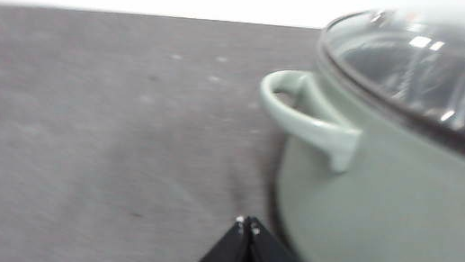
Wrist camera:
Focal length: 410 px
Give the horizontal offset in the image from the fingertips to the pot at 403,194.
=> 7.0 centimetres to the right
How much up-down offset separates the lid at 438,73 from the TCP's approach line in the tool frame?
=> 1.7 centimetres up
Depth to the pot at 403,194, please.
=> 18.4 centimetres
Distance, please: fingertips to the side handle at 310,121.
=> 8.0 centimetres
Is the lid at 438,73 further left than the gripper is? Yes or no?
=> no
Would moving the gripper 9 centimetres in its pointing direction leave it still before the lid at 438,73? Yes or no?
=> yes
